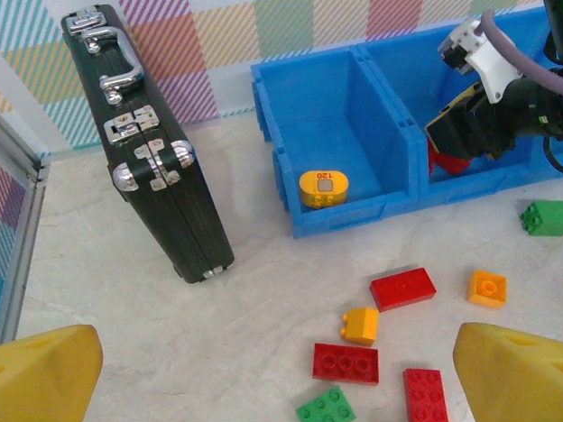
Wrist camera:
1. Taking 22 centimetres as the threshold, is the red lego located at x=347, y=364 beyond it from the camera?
Yes.
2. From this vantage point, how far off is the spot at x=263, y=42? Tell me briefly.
About 54 centimetres.
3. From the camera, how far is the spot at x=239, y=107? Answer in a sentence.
The camera is 62 centimetres from the spot at x=239, y=107.
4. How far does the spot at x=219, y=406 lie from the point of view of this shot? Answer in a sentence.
That's 36 centimetres.
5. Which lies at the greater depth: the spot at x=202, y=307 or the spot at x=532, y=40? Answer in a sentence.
The spot at x=532, y=40 is deeper.
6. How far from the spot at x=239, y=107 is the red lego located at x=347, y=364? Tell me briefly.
Approximately 45 centimetres.
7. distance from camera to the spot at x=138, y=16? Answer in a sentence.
That's 47 centimetres.
